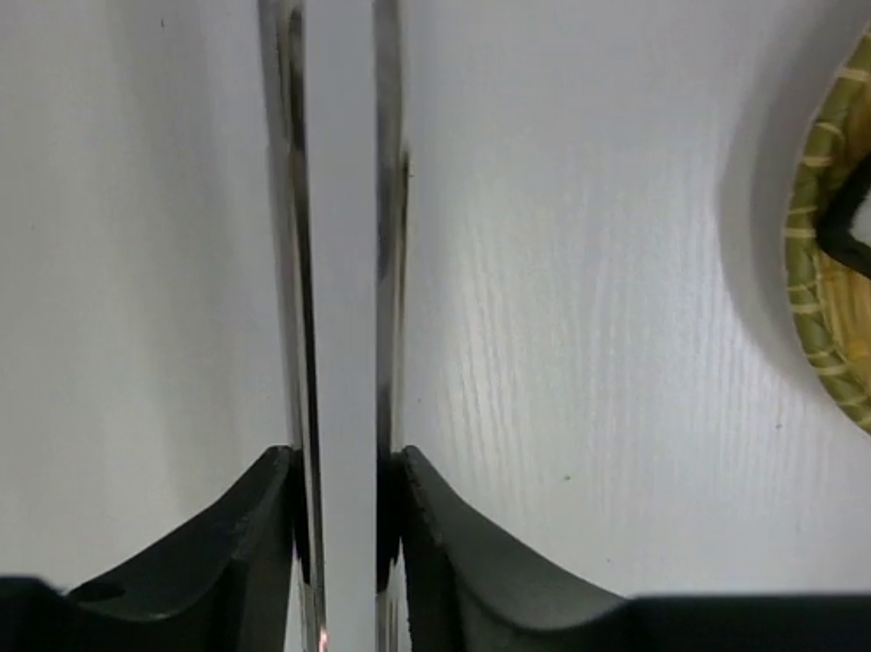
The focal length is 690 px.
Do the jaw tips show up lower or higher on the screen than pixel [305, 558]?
In the picture, the jaw tips appear higher than pixel [305, 558].
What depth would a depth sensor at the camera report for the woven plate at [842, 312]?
The woven plate sits about 20.5cm away.
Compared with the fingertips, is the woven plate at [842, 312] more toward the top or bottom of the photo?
The woven plate at [842, 312] is nearer the top of the photo than the fingertips.
